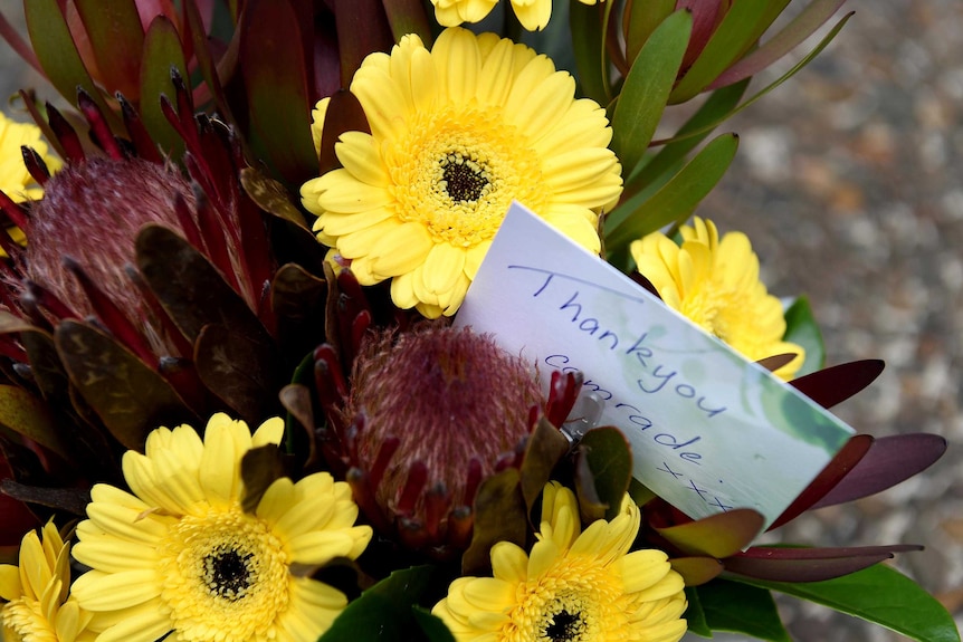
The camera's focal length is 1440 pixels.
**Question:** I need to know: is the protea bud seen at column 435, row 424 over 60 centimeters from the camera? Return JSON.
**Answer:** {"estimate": false}

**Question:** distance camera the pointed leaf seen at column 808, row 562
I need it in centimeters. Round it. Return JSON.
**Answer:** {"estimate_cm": 41}

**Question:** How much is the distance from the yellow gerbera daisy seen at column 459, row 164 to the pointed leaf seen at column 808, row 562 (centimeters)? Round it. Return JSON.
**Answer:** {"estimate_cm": 15}

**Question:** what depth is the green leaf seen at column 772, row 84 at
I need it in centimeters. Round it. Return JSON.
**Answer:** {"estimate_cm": 44}

